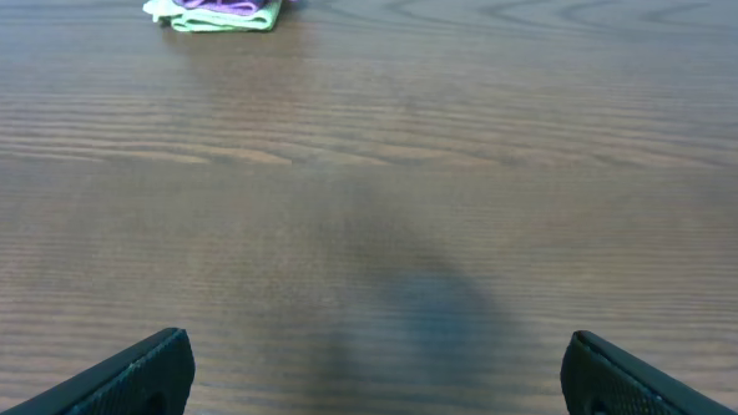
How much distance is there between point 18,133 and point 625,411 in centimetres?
41.1

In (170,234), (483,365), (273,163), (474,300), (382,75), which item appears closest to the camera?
(483,365)

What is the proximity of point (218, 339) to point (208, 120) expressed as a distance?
187 millimetres

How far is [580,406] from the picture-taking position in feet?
0.287

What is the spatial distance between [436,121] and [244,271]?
0.642ft

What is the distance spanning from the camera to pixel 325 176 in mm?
298

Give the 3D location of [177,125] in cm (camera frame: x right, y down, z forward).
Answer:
(-15.4, -6.6, 32.7)

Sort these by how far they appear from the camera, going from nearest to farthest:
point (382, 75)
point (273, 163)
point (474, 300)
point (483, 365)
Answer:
point (483, 365), point (474, 300), point (273, 163), point (382, 75)

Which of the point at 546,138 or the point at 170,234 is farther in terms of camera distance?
the point at 546,138

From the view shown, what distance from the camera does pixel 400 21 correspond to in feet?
1.445

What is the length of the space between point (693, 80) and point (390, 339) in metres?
0.405

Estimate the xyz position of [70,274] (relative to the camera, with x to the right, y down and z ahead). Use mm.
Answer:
(-179, 40, 243)

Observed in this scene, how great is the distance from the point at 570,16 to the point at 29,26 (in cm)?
58.0

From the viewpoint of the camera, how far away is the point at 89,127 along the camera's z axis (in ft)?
1.054

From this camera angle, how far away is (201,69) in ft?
1.228

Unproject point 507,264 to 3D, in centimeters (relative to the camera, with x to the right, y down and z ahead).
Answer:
(8.9, 3.7, 25.7)

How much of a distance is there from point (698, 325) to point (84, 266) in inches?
14.63

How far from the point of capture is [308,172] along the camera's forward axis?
30.0 cm

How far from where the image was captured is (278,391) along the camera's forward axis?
20.6cm

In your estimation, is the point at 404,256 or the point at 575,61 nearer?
the point at 404,256

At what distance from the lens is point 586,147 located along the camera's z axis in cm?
32.6

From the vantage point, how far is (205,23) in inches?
16.03
